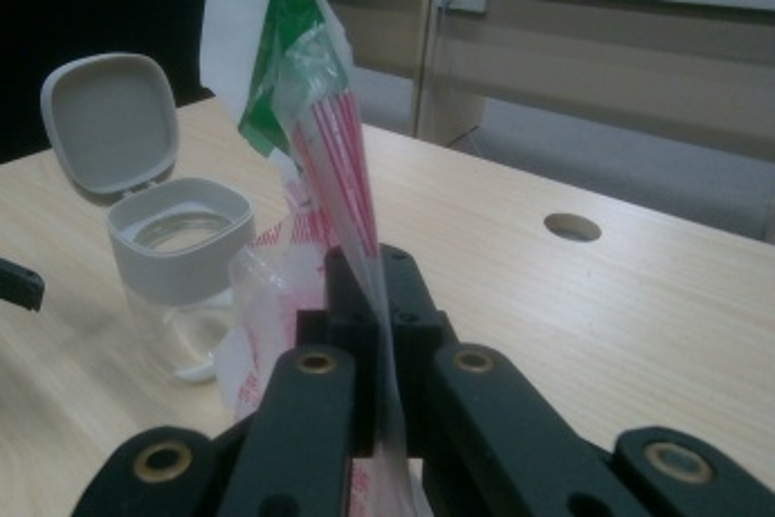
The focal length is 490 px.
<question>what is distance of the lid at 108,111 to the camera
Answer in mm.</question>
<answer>approx. 275 mm</answer>
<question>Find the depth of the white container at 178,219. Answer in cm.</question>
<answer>approx. 31.0 cm</answer>
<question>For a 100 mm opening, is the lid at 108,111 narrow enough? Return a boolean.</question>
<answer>true</answer>
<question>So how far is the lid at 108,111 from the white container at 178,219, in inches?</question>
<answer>approx. 2.9 in</answer>
